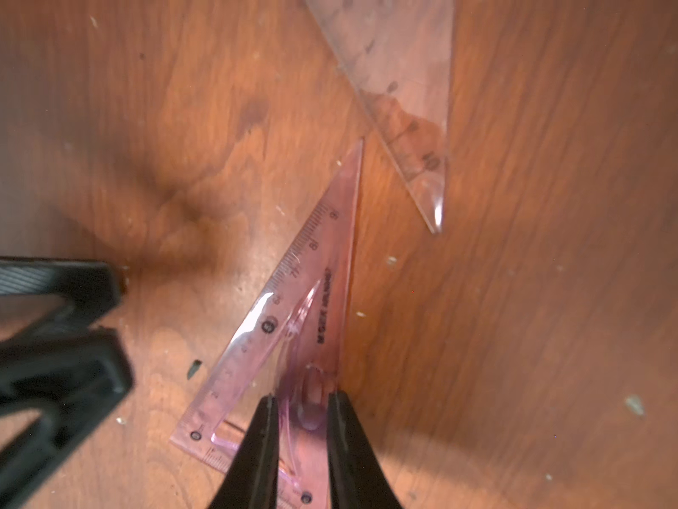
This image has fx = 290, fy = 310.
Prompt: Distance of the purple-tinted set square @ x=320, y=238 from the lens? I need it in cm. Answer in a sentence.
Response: From the lens, the purple-tinted set square @ x=320, y=238 is about 8.1 cm away.

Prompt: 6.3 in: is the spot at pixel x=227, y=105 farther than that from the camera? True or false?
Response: false

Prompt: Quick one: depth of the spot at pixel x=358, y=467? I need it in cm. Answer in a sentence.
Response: The range from the camera to the spot at pixel x=358, y=467 is 6.6 cm.

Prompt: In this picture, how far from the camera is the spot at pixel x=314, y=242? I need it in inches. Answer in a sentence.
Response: The depth of the spot at pixel x=314, y=242 is 3.2 in.

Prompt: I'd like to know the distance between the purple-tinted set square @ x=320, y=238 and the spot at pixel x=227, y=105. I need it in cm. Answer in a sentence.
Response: The actual distance between the purple-tinted set square @ x=320, y=238 and the spot at pixel x=227, y=105 is close to 4.2 cm.

